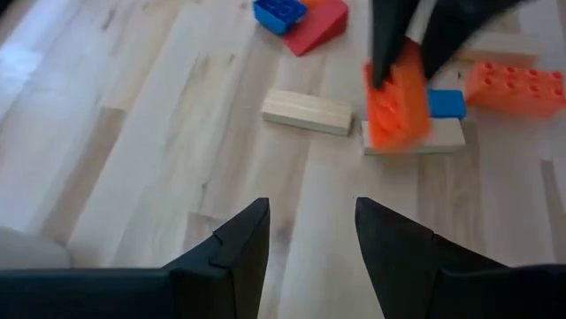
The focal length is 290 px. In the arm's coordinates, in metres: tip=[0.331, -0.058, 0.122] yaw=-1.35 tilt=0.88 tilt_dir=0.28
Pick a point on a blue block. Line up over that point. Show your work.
Blue block: pixel (447, 105)
Spot straight below the gripper: (310, 266)
Gap right in the image: about 0.113 m
Gap up in the image: about 0.116 m
Image right, in the arm's axes = (cos(yaw), sin(yaw)) = (cos(-1.35), sin(-1.35)) = (0.219, -0.976)
Image up, in the arm's axes = (-sin(yaw), cos(yaw)) = (0.976, 0.219)
Move = gap right * image right + gap up * image up = 0.113 * (0.219, -0.976) + 0.116 * (0.976, 0.219) = (0.138, -0.085) m
New position = tip + move = (0.331, -0.058) + (0.138, -0.085) = (0.469, -0.143) m
Distance to move = sqrt(0.138^2 + (-0.085)^2) = 0.162 m
Already lined up (within 0.02 m)? 0.162 >= 0.02, so no
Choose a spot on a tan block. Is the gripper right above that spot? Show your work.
Tan block: pixel (445, 136)
Spot straight below the gripper: (310, 266)
Gap right in the image: about 0.106 m
Gap up in the image: about 0.089 m
Image right, in the arm's axes = (cos(yaw), sin(yaw)) = (cos(-1.35), sin(-1.35)) = (0.219, -0.976)
Image up, in the arm's axes = (-sin(yaw), cos(yaw)) = (0.976, 0.219)
Move = gap right * image right + gap up * image up = 0.106 * (0.219, -0.976) + 0.089 * (0.976, 0.219) = (0.110, -0.084) m
New position = tip + move = (0.331, -0.058) + (0.110, -0.084) = (0.441, -0.142) m
Distance to move = sqrt(0.110^2 + (-0.084)^2) = 0.138 m
Lined up (within 0.02 m)? 0.138 >= 0.02, so no
